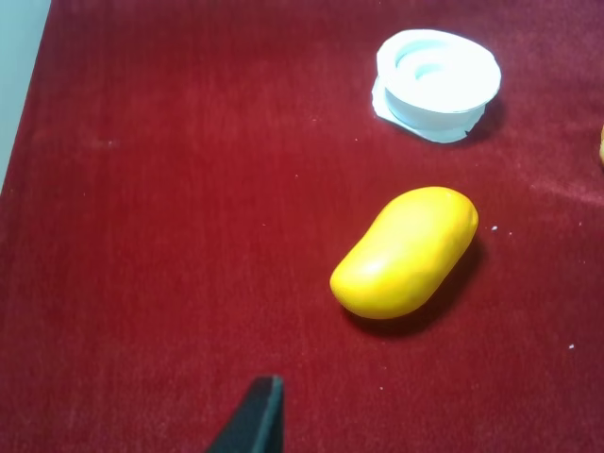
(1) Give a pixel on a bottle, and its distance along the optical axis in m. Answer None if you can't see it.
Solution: None
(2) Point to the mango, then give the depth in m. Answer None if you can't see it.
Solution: (406, 251), 0.318 m
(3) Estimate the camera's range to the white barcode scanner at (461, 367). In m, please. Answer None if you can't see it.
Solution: None
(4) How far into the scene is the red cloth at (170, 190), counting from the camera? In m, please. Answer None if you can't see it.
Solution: 0.377 m.
